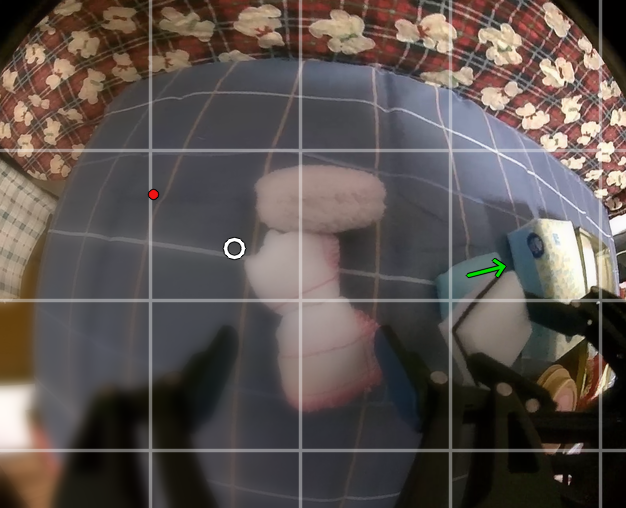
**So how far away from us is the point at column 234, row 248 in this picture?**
around 16.4 cm

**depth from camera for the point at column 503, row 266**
around 18.0 cm

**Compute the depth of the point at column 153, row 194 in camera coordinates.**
around 17.1 cm

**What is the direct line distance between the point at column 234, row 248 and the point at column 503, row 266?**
around 24.1 cm

